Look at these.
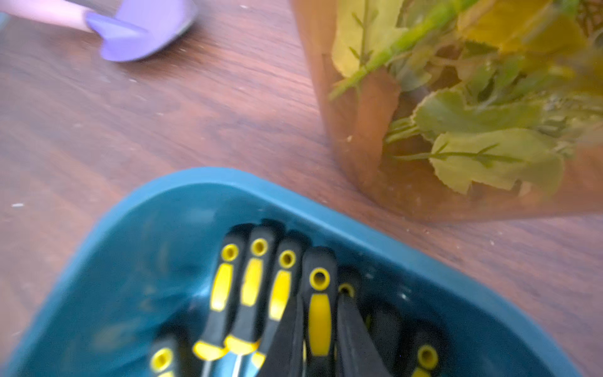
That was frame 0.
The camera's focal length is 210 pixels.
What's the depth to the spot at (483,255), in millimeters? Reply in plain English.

The z-distance from the camera to the spot at (483,255) is 121 mm.

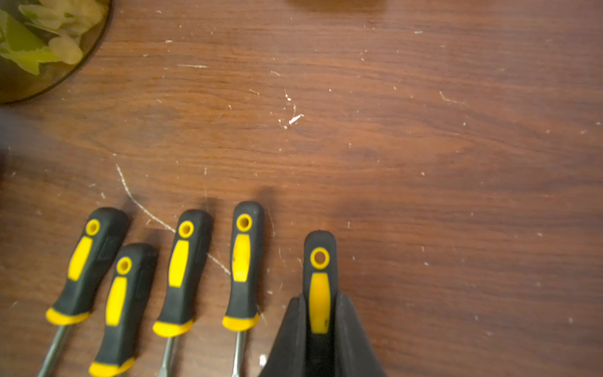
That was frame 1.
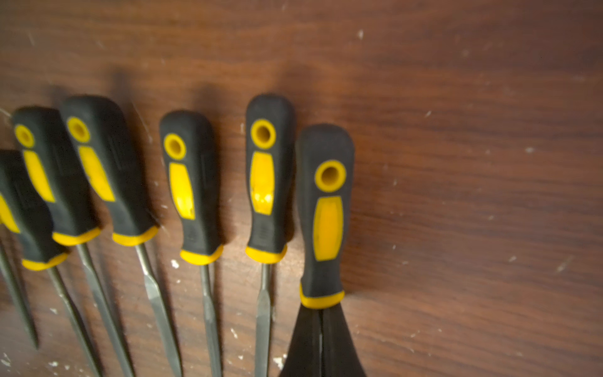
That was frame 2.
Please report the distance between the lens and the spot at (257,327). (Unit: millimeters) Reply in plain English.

The depth at the spot at (257,327) is 111 mm.

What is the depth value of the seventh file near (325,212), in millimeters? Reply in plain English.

Looking through the camera, the seventh file near (325,212) is about 64 mm away.

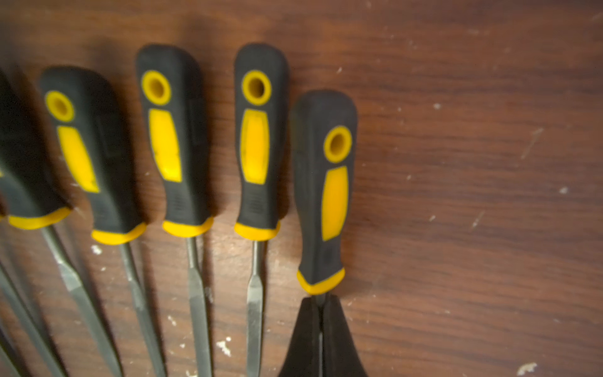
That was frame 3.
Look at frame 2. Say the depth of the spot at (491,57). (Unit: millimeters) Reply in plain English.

The depth of the spot at (491,57) is 67 mm.

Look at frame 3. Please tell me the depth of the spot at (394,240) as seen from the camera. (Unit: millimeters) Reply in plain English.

Seen from the camera, the spot at (394,240) lies at a depth of 91 mm.

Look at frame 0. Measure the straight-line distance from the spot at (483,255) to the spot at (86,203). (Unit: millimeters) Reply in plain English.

distance from the spot at (483,255) to the spot at (86,203) is roughly 279 mm

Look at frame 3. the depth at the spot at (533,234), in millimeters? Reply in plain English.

The distance from the camera to the spot at (533,234) comes out to 87 mm.

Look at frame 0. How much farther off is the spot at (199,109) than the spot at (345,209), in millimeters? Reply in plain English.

The offset in depth of the spot at (199,109) relative to the spot at (345,209) is 37 mm.

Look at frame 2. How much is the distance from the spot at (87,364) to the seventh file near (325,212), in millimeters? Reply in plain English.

From the spot at (87,364) to the seventh file near (325,212) it is 206 mm.

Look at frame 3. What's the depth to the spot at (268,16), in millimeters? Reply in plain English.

By my estimate, the spot at (268,16) is 70 mm from the camera.

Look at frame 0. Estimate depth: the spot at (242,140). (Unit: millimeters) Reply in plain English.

The spot at (242,140) has a depth from the camera of 162 mm.

